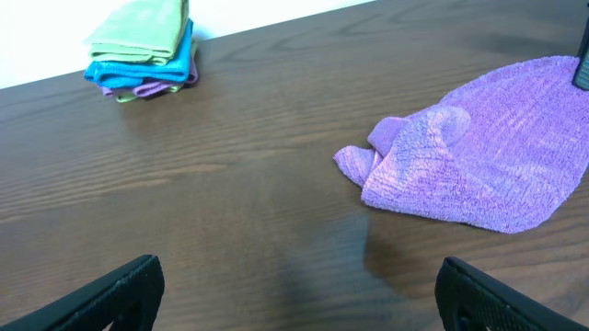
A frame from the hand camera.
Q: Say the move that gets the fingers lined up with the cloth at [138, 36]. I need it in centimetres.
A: Left by 20.5 cm / up by 5.4 cm.
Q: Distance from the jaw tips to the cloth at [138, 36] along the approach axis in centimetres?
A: 34.6 cm.
